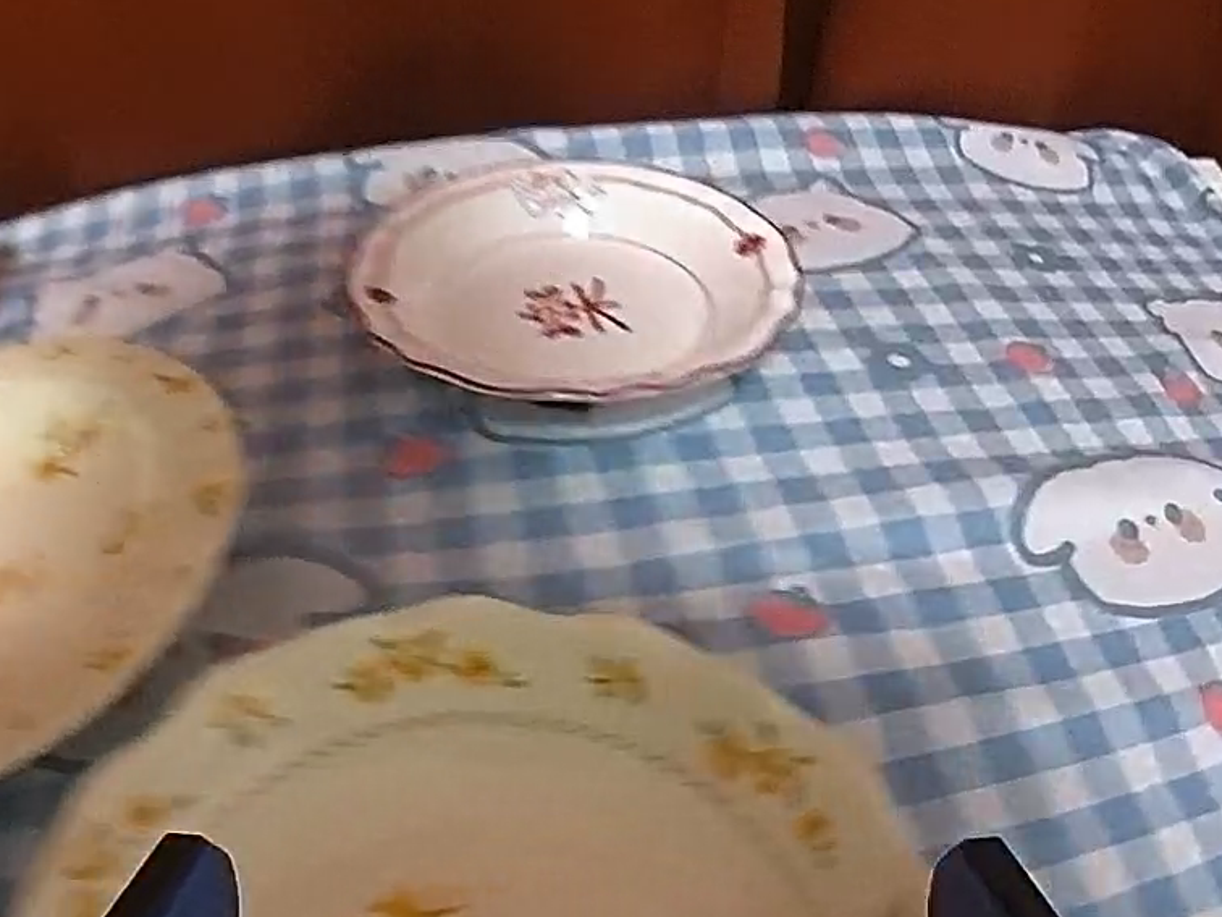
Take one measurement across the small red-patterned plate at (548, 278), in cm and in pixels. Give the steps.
Actual size ≈ 17.5 cm
Edge pixels: (348, 282), (799, 282)
Apparent size = 799 − 348 = 451 px
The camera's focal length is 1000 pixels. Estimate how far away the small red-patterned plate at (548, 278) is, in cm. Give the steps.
Distance = focal length × actual size ÷ apparent size = 1000 × 17.5 ÷ 451 = 38.8 cm
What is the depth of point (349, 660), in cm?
25.1
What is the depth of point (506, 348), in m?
0.380
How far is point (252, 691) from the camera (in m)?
0.242
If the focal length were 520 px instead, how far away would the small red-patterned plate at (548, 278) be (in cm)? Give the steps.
Distance = focal length × actual size ÷ apparent size = 520 × 17.5 ÷ 451 = 20.2 cm
